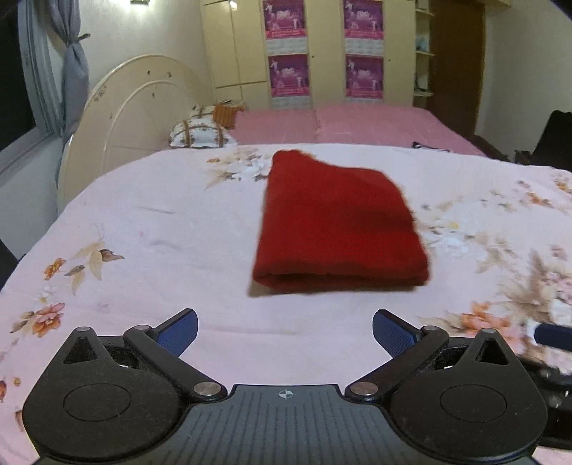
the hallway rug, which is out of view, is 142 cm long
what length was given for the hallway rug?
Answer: the hallway rug is given as 142 cm long.
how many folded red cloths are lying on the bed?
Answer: just one
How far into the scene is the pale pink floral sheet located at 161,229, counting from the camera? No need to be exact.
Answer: 42 cm
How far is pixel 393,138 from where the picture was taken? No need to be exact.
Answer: 130 cm
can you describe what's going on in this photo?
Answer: a folded piece of dark red cloth lies on a pale bed sheet with a floral pattern, in what looks like a bedroom. two black gripper jaws with blue pads reach in from the bottom of the frame. behind the bed there's a cream wardrobe, a pink-covered surface and a curtain by the window.
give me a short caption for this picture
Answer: a black gripper faces a folded red cloth on a floral bed sheet.
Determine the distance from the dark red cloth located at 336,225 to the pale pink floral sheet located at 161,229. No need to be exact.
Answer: 29 cm
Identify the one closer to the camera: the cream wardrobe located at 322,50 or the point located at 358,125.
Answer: The point located at 358,125
